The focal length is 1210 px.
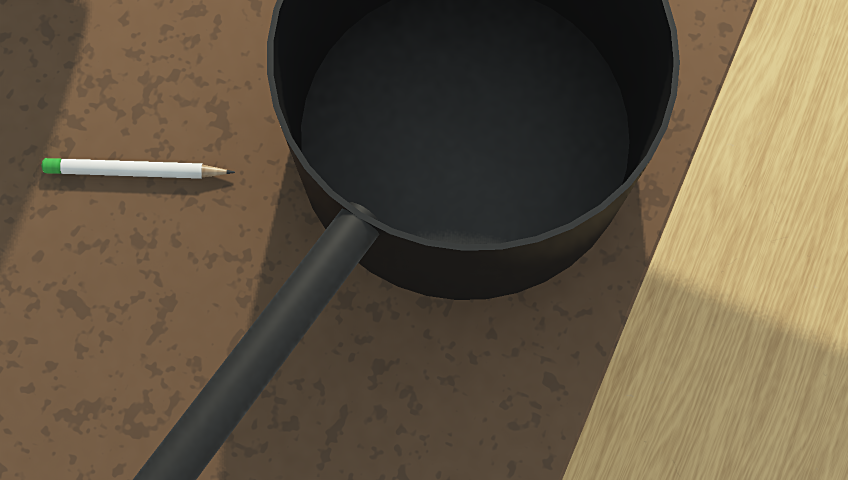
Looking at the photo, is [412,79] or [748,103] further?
[748,103]

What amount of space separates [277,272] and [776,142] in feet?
3.164

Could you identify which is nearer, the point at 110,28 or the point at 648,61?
the point at 648,61

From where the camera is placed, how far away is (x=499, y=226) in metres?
0.679

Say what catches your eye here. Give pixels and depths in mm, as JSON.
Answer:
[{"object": "pen", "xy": [130, 168], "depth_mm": 683}]

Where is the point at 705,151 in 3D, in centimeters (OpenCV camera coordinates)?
(34.3, -10.8, 147.8)

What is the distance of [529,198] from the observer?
26.92 inches

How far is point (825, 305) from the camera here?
1426mm

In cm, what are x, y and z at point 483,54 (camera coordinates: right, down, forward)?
(3.5, -10.8, 70.8)

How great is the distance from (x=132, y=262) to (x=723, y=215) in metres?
0.939

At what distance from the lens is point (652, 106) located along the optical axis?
630 millimetres

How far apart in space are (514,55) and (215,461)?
0.936ft

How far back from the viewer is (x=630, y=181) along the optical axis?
22.43 inches

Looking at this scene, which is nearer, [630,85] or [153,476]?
[153,476]

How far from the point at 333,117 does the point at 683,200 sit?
0.847 m

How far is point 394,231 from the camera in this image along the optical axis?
0.563m

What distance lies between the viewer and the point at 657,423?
1388 millimetres

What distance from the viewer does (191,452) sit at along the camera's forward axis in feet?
1.679
